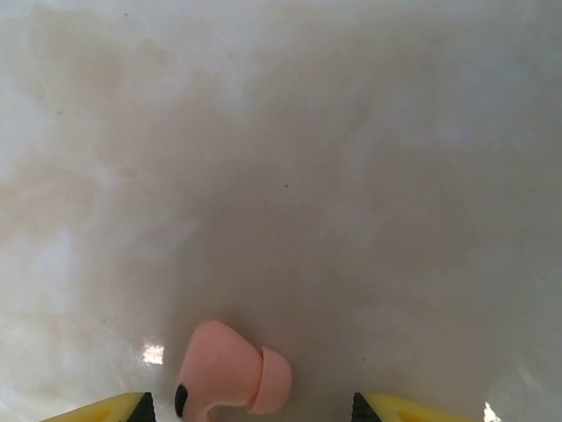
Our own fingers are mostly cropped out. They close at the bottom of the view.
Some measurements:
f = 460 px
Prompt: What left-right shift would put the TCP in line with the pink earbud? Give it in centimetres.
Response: 0.6 centimetres left

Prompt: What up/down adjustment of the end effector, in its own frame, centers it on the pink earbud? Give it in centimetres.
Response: 0.6 centimetres up

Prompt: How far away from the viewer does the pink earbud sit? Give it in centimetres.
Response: 9.1 centimetres

